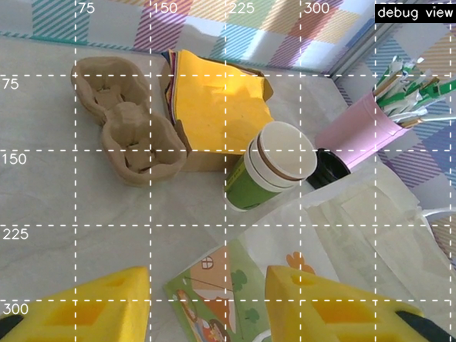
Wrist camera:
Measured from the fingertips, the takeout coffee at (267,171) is 31 cm away.
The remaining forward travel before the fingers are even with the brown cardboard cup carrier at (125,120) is 34 cm.
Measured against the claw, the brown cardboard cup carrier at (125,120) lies left.
